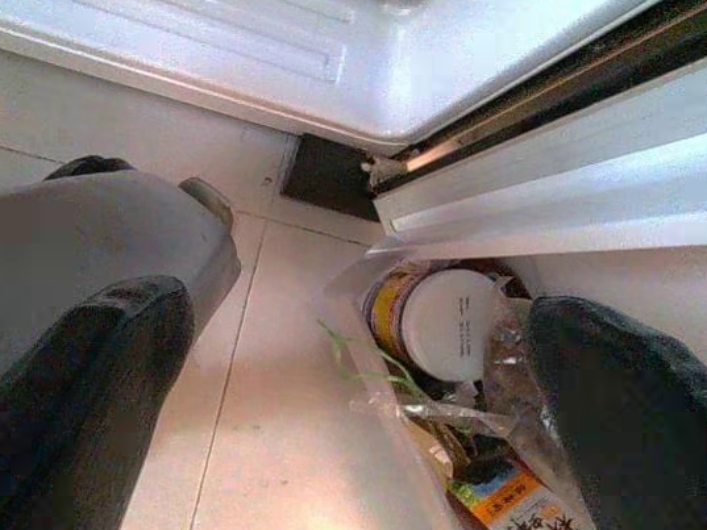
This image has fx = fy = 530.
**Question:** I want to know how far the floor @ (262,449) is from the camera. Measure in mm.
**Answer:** 564 mm from the camera.

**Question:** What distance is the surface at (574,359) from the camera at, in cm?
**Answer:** I'd say 9.0 cm.

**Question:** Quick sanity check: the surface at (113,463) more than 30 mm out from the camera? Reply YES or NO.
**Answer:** YES.

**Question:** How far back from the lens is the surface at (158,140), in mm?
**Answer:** The surface at (158,140) sits about 521 mm away.

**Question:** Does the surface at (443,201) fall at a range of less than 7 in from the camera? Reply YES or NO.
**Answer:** NO.

